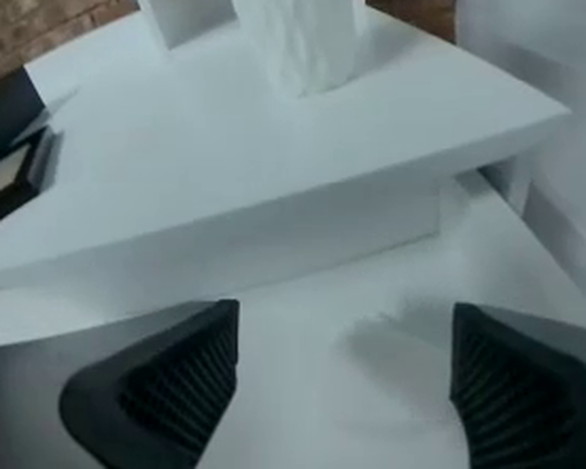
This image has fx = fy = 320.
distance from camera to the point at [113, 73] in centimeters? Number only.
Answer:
43.3
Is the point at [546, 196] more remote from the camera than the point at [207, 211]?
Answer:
Yes.
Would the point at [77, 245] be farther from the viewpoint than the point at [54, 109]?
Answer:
No.
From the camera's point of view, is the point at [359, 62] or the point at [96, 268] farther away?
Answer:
point at [359, 62]
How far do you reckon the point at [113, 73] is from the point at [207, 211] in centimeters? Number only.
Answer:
45.3
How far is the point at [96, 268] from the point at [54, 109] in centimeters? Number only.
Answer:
40.6
